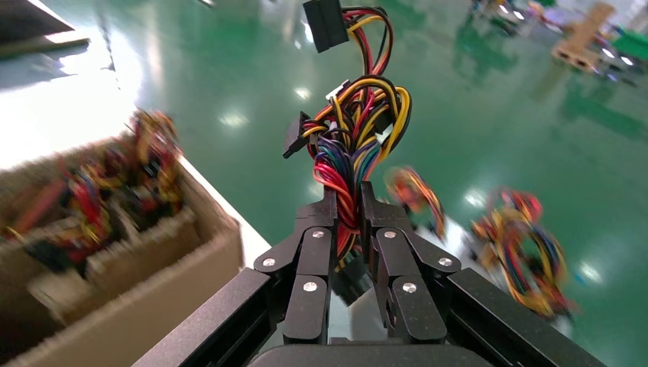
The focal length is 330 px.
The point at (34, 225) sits 433 mm from the camera.
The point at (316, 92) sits 2647 mm from the camera.
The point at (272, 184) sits 1804 mm from the camera.
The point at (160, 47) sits 2581 mm from the camera.
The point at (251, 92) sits 2430 mm from the camera.
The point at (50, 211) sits 445 mm from the camera.
